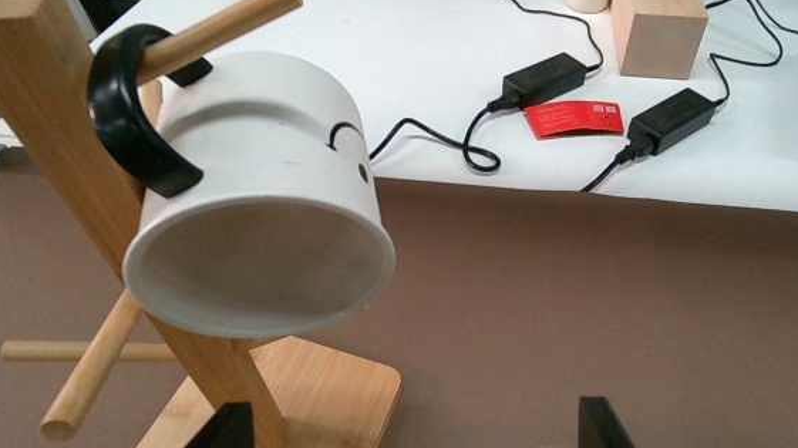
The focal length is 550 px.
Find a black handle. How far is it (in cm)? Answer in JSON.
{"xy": [128, 137], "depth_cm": 16.4}
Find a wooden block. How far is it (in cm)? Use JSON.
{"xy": [659, 16], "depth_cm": 69.6}
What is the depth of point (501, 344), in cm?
45.8
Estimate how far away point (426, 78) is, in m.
0.750
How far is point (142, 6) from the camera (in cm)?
89.8
